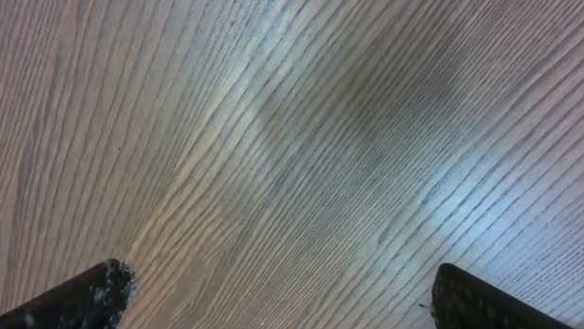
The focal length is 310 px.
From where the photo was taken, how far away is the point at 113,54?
0.746ft

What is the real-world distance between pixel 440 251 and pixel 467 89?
129 mm

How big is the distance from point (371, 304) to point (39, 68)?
13.31 inches

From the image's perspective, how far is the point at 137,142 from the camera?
0.248 meters

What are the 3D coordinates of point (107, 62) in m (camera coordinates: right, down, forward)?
(-0.140, -0.077, 0.230)

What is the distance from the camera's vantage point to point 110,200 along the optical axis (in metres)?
0.269

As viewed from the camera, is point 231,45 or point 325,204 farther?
point 325,204

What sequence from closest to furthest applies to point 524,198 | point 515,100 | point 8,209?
point 515,100 < point 524,198 < point 8,209

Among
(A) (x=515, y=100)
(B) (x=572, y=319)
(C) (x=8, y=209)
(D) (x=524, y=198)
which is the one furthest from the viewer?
(C) (x=8, y=209)

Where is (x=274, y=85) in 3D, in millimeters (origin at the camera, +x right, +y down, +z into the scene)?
(-12, -57, 224)

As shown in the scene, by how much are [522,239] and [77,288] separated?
28.9cm

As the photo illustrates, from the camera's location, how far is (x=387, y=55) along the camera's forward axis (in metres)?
0.210

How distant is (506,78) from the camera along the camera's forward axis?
0.207 m

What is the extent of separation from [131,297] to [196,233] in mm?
110

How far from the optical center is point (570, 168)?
8.72 inches

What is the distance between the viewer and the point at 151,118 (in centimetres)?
24.1

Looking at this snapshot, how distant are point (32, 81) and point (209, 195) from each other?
0.167 meters

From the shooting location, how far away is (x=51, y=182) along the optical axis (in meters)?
0.269

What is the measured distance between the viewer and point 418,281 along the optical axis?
264mm

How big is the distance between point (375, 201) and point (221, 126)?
5.27 inches

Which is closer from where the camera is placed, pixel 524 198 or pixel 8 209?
pixel 524 198

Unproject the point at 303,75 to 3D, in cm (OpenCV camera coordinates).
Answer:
(0.8, -6.3, 21.9)
